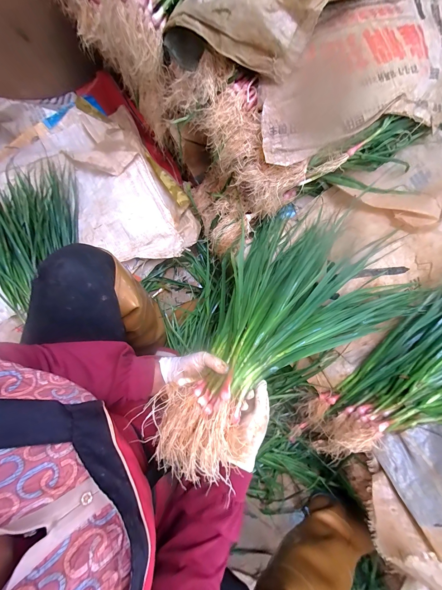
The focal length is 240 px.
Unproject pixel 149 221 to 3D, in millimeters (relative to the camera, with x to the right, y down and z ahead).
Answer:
(-220, -226, 738)

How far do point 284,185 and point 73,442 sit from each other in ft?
1.749

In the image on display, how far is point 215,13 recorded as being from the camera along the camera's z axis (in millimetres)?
412

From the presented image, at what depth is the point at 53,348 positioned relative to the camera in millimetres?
352

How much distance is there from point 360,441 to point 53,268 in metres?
0.629

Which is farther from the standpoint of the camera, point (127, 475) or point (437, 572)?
point (437, 572)

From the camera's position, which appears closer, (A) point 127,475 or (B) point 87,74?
(A) point 127,475

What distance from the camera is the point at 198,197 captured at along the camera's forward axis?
28.58 inches

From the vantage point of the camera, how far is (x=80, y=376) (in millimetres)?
354

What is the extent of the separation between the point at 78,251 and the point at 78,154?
1.997 feet

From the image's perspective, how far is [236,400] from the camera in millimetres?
369

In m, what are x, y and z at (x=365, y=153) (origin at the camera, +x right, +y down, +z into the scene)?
(0.321, -0.313, 0.534)

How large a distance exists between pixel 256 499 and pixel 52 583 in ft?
2.188

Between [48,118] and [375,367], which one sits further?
[48,118]

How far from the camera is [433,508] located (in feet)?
1.441

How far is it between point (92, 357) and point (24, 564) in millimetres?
233

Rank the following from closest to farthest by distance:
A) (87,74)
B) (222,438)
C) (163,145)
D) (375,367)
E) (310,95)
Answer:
(222,438) < (310,95) < (375,367) < (163,145) < (87,74)

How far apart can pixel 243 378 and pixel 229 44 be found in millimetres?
577

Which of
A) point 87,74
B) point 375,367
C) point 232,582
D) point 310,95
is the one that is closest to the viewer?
point 232,582

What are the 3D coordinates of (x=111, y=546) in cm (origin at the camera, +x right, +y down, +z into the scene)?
(-8.9, 20.5, 19.5)

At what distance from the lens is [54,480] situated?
200 millimetres

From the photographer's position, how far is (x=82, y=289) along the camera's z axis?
0.339 meters

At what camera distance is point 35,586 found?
0.156m
